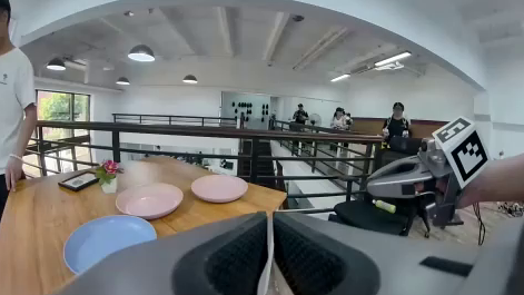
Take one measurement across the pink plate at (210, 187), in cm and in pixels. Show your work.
Physical size ~ 23.8 cm
Edges: (191, 188), (247, 188)
Apparent size = 247 - 191 = 56 px
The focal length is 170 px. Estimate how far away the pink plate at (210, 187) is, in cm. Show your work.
Distance from the camera = focal length * physical size / apparent size = 170 * 23.8 / 56 = 72.2 cm
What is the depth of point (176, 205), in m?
0.51
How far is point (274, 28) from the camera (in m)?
3.98
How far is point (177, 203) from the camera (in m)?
0.53
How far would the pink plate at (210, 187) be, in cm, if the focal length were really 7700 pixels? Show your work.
Distance from the camera = focal length * physical size / apparent size = 7700 * 23.8 / 56 = 3272.5 cm
